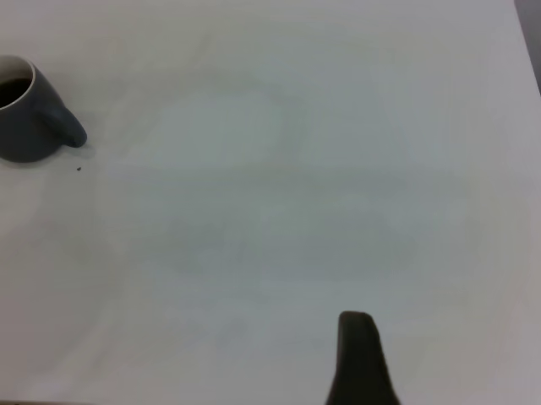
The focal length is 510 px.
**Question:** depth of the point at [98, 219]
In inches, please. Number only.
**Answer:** 20.9

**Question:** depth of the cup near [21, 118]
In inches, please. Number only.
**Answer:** 20.5

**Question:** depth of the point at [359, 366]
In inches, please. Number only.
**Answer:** 3.9

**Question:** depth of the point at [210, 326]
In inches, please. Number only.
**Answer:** 18.7

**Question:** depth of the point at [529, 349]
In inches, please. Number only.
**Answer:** 18.2

